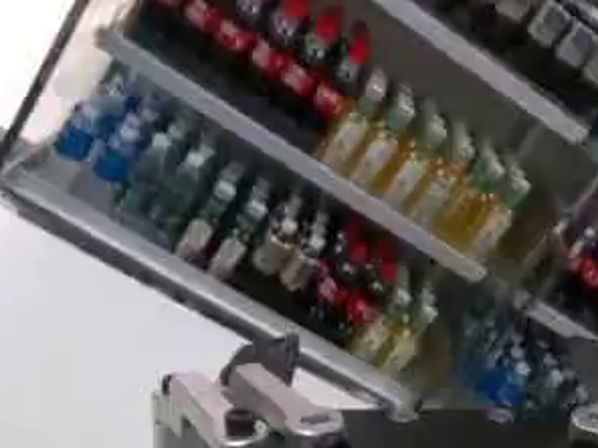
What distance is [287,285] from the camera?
4.583ft

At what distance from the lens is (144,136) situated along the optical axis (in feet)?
4.49

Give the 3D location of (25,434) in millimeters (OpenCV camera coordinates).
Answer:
(-152, 119, 411)

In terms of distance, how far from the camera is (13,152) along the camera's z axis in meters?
1.29

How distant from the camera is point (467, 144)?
4.339 feet

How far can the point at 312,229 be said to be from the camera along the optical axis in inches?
55.89

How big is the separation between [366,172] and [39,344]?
922 millimetres

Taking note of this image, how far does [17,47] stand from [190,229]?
0.89m

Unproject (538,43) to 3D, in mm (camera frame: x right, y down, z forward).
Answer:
(473, -357, 1248)

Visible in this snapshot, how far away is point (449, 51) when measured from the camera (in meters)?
1.22

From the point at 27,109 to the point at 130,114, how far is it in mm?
245

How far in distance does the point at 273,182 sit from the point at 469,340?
1.792 feet

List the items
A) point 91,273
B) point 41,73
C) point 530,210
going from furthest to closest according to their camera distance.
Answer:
point 530,210 > point 41,73 > point 91,273

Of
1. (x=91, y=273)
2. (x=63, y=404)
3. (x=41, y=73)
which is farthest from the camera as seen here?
(x=41, y=73)

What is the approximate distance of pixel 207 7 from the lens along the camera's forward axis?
48.39 inches

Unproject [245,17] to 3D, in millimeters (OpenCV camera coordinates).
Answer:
(-95, -383, 1239)

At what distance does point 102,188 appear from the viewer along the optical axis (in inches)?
53.91

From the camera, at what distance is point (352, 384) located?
139.8 cm

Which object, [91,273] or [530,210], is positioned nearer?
[91,273]

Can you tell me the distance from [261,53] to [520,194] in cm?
58.5

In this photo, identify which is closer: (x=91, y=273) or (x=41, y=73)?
(x=91, y=273)

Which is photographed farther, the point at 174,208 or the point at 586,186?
the point at 174,208

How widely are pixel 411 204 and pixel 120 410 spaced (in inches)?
38.07
